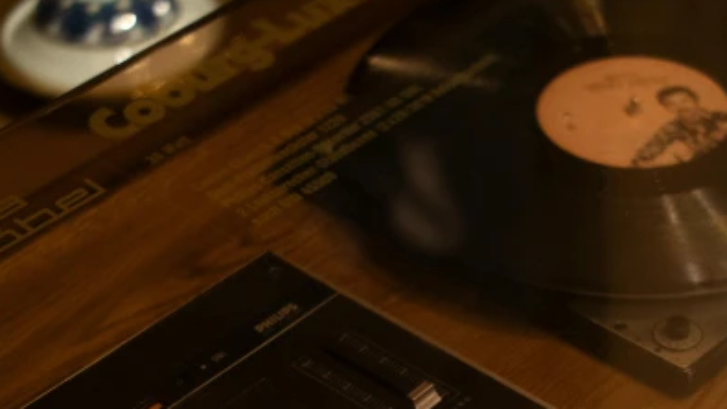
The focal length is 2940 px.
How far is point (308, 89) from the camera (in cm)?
152.2
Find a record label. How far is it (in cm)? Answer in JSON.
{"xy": [634, 113], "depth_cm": 146.8}
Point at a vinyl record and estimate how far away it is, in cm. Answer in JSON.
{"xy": [635, 133], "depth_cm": 145.4}
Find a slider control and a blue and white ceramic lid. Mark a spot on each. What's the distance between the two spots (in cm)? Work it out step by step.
Slider control: at (387, 373), depth ~ 134.8 cm
Blue and white ceramic lid: at (94, 19), depth ~ 166.8 cm
Gap in the image plane ~ 27.8 cm
Depth gap = 166.8 - 134.8 = 32.0 cm
Distance = sqrt(gap in the image plane**2 + depth gap**2) = sqrt(27.8**2 + 32.0**2) = 42.4 cm
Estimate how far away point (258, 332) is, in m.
1.374
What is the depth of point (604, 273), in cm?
137.0
